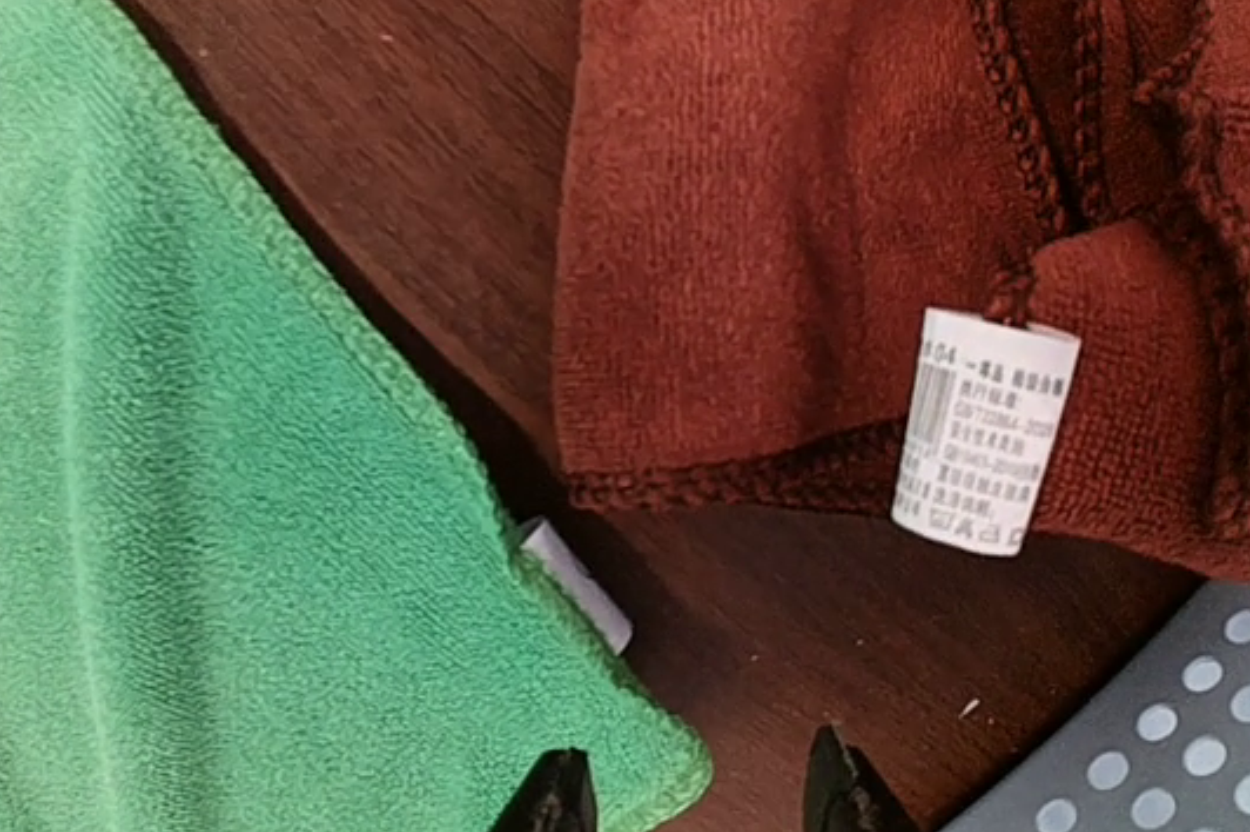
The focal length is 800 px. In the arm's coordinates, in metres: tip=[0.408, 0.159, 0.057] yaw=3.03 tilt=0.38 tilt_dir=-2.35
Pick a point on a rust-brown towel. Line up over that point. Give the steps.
Rust-brown towel: at (1016, 59)
Spot straight below the gripper: (642, 640)
Offset right in the picture ~ 0.052 m
Offset up in the picture ~ 0.095 m
Picture right, in the arm's axes = (cos(yaw), sin(yaw)) = (cos(3.03), sin(3.03)) = (-0.994, 0.111)
Picture up, in the arm's axes = (-sin(yaw), cos(yaw)) = (-0.111, -0.994)
Move = offset right * picture right + offset up * picture up = 0.052 * (-0.994, 0.111) + 0.095 * (-0.111, -0.994) = (-0.062, -0.089) m
New position = tip + move = (0.408, 0.159) + (-0.062, -0.089) = (0.346, 0.070) m
Distance to move = sqrt((-0.062)**2 + (-0.089)**2) = 0.108 m
Lined up before moving (within 0.02 m)? 0.108 >= 0.02, so no
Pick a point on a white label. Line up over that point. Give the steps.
White label: at (995, 381)
Spot straight below the gripper: (642, 640)
Offset right in the picture ~ 0.028 m
Offset up in the picture ~ 0.052 m
Picture right, in the arm's axes = (cos(yaw), sin(yaw)) = (cos(3.03), sin(3.03)) = (-0.994, 0.111)
Picture up, in the arm's axes = (-sin(yaw), cos(yaw)) = (-0.111, -0.994)
Move = offset right * picture right + offset up * picture up = 0.028 * (-0.994, 0.111) + 0.052 * (-0.111, -0.994) = (-0.034, -0.049) m
New position = tip + move = (0.408, 0.159) + (-0.034, -0.049) = (0.374, 0.110) m
Distance to move = sqrt((-0.034)**2 + (-0.049)**2) = 0.060 m
Lined up before moving (within 0.02 m)? 0.060 >= 0.02, so no
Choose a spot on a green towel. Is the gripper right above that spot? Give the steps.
Green towel: at (252, 668)
Spot straight below the gripper: (642, 640)
Offset right in the picture ~ -0.071 m
Offset up in the picture ~ -0.003 m
Picture right, in the arm's axes = (cos(yaw), sin(yaw)) = (cos(3.03), sin(3.03)) = (-0.994, 0.111)
Picture up, in the arm's axes = (-sin(yaw), cos(yaw)) = (-0.111, -0.994)
Move = offset right * picture right + offset up * picture up = -0.071 * (-0.994, 0.111) + (-0.003) * (-0.111, -0.994) = (0.071, -0.005) m
New position = tip + move = (0.408, 0.159) + (0.071, -0.005) = (0.479, 0.154) m
Distance to move = sqrt(0.071**2 + (-0.005)**2) = 0.071 m
Lined up (within 0.02 m)? 0.071 >= 0.02, so no
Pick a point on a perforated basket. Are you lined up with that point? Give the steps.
Perforated basket: at (1239, 781)
Spot straight below the gripper: (642, 640)
Offset right in the picture ~ 0.103 m
Offset up in the picture ~ -0.030 m
Picture right, in the arm's axes = (cos(yaw), sin(yaw)) = (cos(3.03), sin(3.03)) = (-0.994, 0.111)
Picture up, in the arm's axes = (-sin(yaw), cos(yaw)) = (-0.111, -0.994)
Move = offset right * picture right + offset up * picture up = 0.103 * (-0.994, 0.111) + (-0.030) * (-0.111, -0.994) = (-0.099, 0.041) m
New position = tip + move = (0.408, 0.159) + (-0.099, 0.041) = (0.309, 0.200) m
Distance to move = sqrt((-0.099)**2 + 0.041**2) = 0.107 m
Lined up (within 0.02 m)? 0.107 >= 0.02, so no
